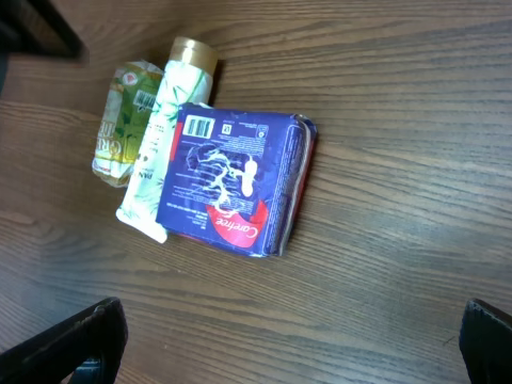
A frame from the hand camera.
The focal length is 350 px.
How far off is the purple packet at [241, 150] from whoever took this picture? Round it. The depth is 29 centimeters.
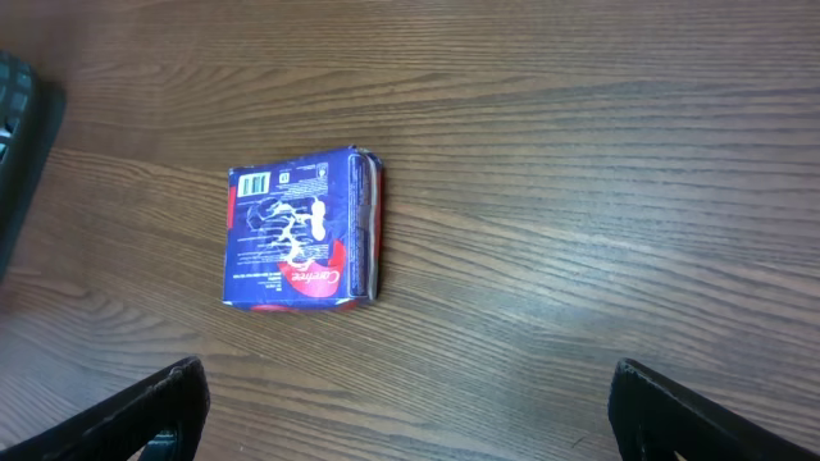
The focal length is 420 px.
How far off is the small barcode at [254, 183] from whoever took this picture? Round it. The depth is 34 centimeters.
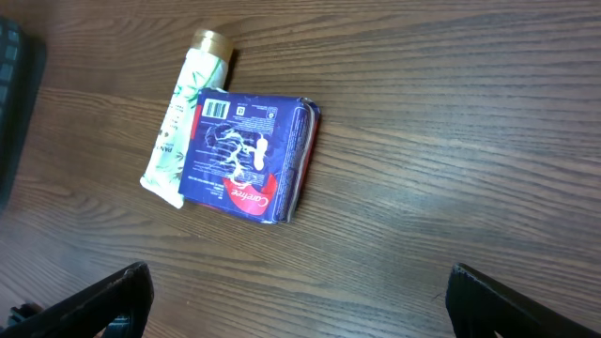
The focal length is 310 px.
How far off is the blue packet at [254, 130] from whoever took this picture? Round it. The depth is 29 centimeters.
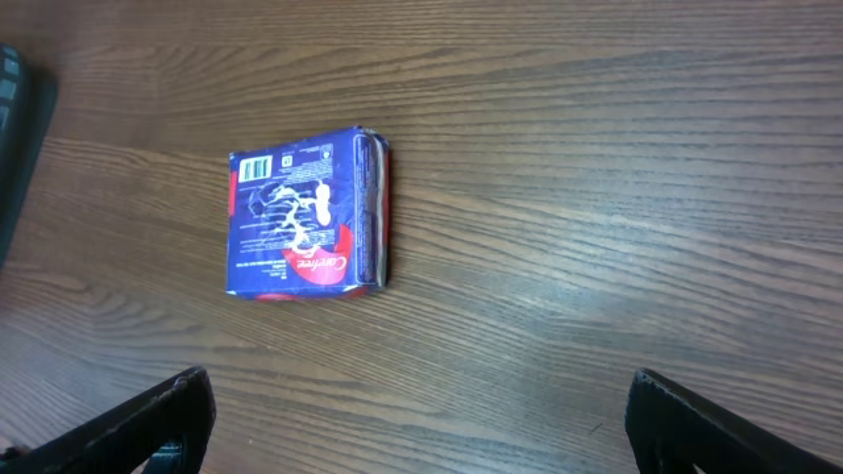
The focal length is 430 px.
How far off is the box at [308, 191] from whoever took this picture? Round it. The depth is 31 centimeters.
